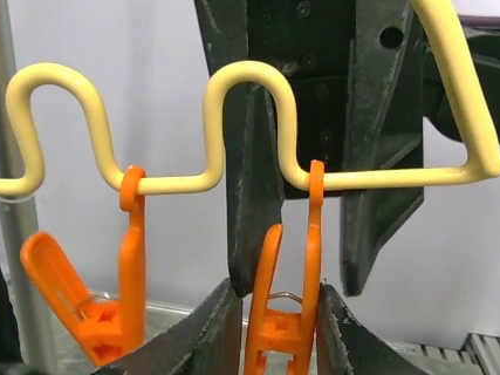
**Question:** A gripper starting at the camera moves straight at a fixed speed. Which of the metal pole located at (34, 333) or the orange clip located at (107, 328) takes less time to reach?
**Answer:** The orange clip

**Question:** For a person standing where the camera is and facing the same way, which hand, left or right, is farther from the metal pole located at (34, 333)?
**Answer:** Right

